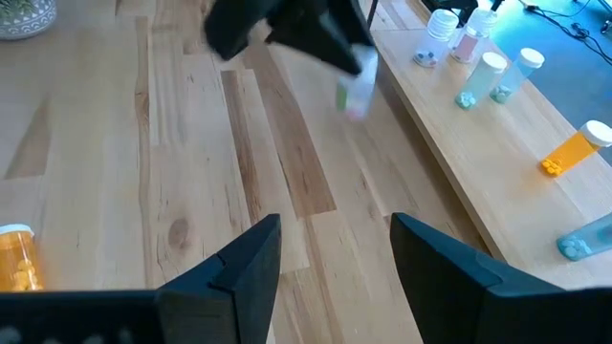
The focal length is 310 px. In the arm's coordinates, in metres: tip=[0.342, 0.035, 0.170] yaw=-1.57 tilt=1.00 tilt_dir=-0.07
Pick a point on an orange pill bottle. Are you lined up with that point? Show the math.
Orange pill bottle: pixel (591, 138)
Where the gripper would land if it went straight down: (300, 323)
Gap right in the picture: about 0.255 m
Gap up in the picture: about 0.143 m
Picture right, in the arm's axes = (cos(yaw), sin(yaw)) = (cos(-1.57), sin(-1.57)) = (0.001, -1.000)
Picture up, in the arm's axes = (-sin(yaw), cos(yaw)) = (1.000, 0.001)
Move = gap right * picture right + gap up * picture up = 0.255 * (0.001, -1.000) + 0.143 * (1.000, 0.001) = (0.143, -0.255) m
New position = tip + move = (0.342, 0.035) + (0.143, -0.255) = (0.485, -0.220) m
Distance to move = sqrt(0.143^2 + (-0.255)^2) = 0.292 m
Lined up (within 0.02 m)? 0.292 >= 0.02, so no
